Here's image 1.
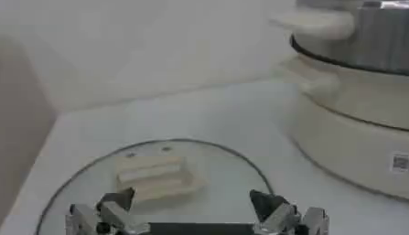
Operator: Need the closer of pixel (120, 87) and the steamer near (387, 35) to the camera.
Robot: Out of pixel (120, 87) and the steamer near (387, 35), closest to the camera is the steamer near (387, 35).
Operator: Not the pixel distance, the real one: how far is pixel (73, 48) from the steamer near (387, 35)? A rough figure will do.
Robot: As the crow flies, pixel (73, 48) to the steamer near (387, 35) is 53 cm.
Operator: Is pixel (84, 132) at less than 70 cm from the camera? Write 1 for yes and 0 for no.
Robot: 1
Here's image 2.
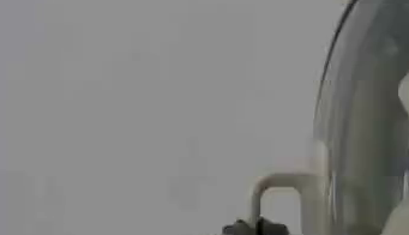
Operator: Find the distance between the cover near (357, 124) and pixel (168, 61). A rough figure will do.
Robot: The distance from the cover near (357, 124) to pixel (168, 61) is 30 cm.
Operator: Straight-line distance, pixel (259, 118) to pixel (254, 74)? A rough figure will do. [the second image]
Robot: From pixel (259, 118) to pixel (254, 74) it is 6 cm.
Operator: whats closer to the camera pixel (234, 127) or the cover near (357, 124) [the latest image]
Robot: Of pixel (234, 127) and the cover near (357, 124), the camera is closer to the cover near (357, 124).
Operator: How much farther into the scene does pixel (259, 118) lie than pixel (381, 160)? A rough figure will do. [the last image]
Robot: The front-to-back separation from pixel (381, 160) back to pixel (259, 118) is 20 cm.
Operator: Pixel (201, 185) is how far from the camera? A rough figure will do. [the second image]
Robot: Pixel (201, 185) is at a depth of 50 cm.
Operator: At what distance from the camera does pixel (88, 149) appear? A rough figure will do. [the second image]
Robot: From the lens, pixel (88, 149) is about 52 cm away.
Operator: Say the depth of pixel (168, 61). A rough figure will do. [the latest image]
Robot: Pixel (168, 61) lies at roughly 55 cm from the camera.
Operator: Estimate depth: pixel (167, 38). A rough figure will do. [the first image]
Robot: The depth of pixel (167, 38) is 61 cm.
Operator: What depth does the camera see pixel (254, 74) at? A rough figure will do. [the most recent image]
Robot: The distance between the lens and pixel (254, 74) is 53 cm.
